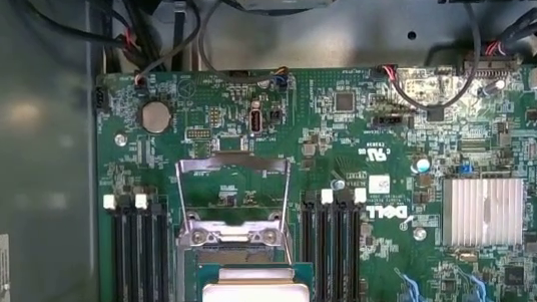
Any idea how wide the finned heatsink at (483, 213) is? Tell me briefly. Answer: Best guess: 4.6 cm.
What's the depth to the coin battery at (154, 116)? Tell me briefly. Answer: 25.3 cm from the camera.
